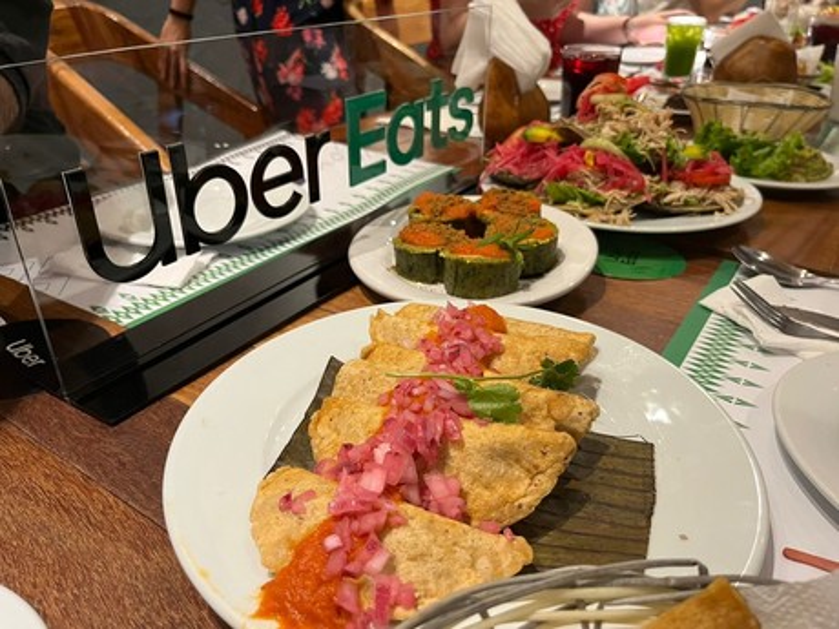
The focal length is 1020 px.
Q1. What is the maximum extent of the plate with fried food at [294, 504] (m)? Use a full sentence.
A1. The longest measurement of the plate with fried food at [294, 504] is around 0.275 m.

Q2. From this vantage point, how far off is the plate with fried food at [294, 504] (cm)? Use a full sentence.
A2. The distance between the lens and the plate with fried food at [294, 504] is 45.2 cm.

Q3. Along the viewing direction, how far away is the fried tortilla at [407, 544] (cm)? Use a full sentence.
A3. The fried tortilla at [407, 544] is at a depth of 44.0 cm.

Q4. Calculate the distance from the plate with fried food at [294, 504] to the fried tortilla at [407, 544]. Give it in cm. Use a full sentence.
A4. Taking depth into account, the plate with fried food at [294, 504] and the fried tortilla at [407, 544] are 5.4 cm apart.

